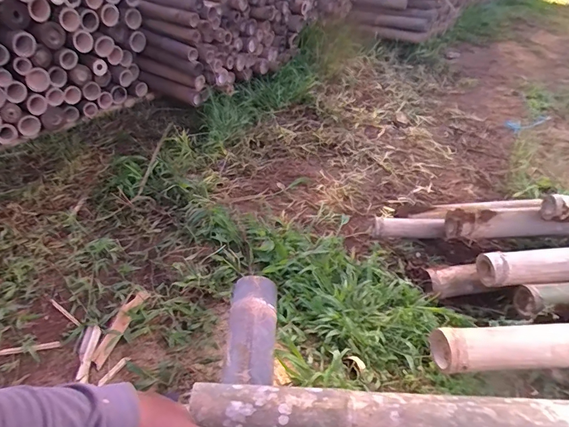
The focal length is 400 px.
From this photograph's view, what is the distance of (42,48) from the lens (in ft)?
4.348

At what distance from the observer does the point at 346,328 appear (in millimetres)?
970

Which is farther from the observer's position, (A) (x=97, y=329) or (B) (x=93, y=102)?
(B) (x=93, y=102)

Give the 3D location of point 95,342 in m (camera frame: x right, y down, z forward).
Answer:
(-0.443, 0.303, 0.896)

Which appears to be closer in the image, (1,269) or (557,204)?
(1,269)

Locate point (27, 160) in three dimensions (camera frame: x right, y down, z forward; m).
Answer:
(-0.931, -0.192, 1.366)

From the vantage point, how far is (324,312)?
3.280ft

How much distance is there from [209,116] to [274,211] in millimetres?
663

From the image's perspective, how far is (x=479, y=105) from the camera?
250.5 cm

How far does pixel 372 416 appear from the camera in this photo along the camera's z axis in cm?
63.4

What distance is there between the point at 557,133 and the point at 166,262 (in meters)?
2.218

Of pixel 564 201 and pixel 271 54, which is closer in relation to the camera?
pixel 564 201

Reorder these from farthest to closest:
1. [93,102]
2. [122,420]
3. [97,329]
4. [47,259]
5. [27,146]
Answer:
[93,102]
[27,146]
[47,259]
[97,329]
[122,420]

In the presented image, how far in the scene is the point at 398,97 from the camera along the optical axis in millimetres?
2432

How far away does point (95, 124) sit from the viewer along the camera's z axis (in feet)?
5.384

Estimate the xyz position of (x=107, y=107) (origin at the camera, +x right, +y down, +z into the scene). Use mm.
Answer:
(-786, -471, 1699)

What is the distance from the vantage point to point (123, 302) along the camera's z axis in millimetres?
972

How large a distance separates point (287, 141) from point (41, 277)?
3.766 feet

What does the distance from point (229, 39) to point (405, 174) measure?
3.510 feet

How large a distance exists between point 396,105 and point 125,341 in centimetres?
193.1

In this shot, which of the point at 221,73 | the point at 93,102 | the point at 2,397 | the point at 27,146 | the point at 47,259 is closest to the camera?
the point at 2,397

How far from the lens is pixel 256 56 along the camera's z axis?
2128mm

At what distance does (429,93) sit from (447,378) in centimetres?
208.0
